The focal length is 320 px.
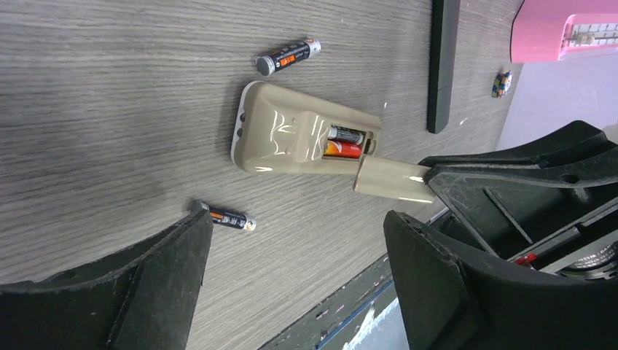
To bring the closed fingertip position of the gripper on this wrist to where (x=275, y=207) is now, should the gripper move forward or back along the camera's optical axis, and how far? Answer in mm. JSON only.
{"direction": "forward", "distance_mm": 69}

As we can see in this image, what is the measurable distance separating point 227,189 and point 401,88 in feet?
0.638

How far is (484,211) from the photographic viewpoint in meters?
0.198

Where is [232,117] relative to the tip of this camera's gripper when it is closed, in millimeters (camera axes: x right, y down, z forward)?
(-38, -50, 21)

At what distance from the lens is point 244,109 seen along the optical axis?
0.163 metres

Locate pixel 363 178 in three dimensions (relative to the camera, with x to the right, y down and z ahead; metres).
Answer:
(0.032, 0.001, 0.187)

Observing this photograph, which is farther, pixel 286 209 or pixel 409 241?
pixel 286 209

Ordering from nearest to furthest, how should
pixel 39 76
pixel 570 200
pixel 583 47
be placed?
pixel 39 76 → pixel 570 200 → pixel 583 47

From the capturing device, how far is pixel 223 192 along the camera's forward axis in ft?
0.596

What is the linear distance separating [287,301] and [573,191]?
0.217 metres

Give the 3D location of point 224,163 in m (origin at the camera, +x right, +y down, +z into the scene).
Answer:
(-0.047, -0.007, 0.176)

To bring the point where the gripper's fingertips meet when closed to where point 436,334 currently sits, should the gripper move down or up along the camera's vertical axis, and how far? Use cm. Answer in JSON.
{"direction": "down", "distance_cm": 2.9}

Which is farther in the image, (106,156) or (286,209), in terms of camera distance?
(286,209)

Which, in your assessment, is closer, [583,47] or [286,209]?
[286,209]

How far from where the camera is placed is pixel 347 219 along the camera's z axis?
29.8cm

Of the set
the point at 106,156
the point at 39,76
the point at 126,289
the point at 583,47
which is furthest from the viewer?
the point at 583,47

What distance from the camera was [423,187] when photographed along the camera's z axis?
195mm

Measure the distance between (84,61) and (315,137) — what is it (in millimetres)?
119

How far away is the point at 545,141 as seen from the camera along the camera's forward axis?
21.0 cm

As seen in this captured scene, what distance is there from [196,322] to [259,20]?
18.4 cm

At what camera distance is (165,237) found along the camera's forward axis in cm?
10.4

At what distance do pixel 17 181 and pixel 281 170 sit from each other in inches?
4.50

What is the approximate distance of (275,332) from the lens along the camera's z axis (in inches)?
10.59

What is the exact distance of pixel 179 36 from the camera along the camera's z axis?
137mm

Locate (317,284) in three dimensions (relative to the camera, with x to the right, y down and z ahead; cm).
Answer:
(0.8, 10.2, 29.6)

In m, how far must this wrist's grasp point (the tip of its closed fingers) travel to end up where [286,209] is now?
0.080

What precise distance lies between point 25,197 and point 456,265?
14.8 cm
